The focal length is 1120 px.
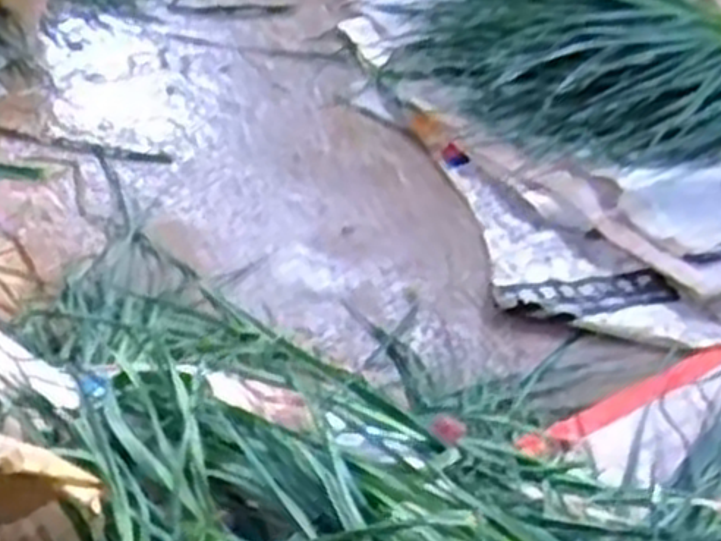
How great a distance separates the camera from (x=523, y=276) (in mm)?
1268

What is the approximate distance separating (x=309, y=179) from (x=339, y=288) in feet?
0.65

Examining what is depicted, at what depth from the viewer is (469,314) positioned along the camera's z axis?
121.4 cm

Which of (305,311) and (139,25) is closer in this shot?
(305,311)

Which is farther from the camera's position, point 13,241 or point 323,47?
point 323,47

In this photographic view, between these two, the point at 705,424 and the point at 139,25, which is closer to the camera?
the point at 705,424

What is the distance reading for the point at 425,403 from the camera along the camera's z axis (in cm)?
108.5

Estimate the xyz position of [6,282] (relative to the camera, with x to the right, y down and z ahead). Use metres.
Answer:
(-0.372, 0.013, 1.184)

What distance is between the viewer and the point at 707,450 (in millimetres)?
1078

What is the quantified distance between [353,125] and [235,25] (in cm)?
32.9

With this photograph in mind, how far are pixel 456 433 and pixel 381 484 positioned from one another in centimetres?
12.2

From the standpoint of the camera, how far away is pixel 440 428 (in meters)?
0.81

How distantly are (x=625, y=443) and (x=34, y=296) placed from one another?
61.8 centimetres

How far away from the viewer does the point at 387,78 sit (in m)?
1.58

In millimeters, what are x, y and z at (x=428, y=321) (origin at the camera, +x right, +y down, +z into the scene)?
(74, 56, 1207)

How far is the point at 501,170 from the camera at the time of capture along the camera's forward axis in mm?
1399

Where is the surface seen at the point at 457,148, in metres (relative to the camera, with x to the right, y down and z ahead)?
(0.126, -0.157, 1.448)

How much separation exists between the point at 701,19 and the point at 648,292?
62.0 cm

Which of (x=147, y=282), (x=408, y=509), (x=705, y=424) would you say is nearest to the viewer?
(x=408, y=509)

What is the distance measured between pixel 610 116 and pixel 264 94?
1.545 feet

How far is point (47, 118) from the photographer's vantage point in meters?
1.46

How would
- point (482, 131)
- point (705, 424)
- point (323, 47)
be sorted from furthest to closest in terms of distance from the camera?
1. point (323, 47)
2. point (482, 131)
3. point (705, 424)

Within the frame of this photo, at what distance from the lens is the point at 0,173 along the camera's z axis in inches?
53.93
